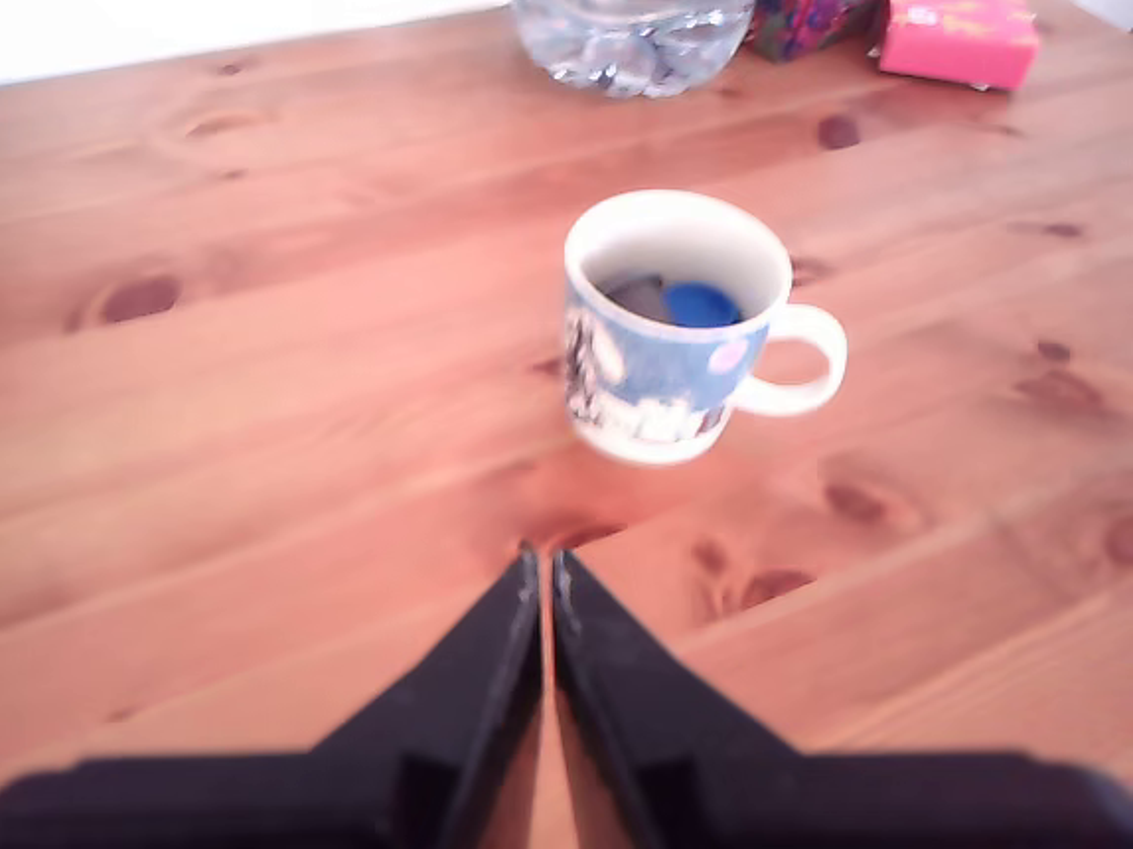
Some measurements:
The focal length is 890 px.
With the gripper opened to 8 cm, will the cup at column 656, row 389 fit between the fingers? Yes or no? No
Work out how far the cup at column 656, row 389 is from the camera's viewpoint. Approximately 12.7 in
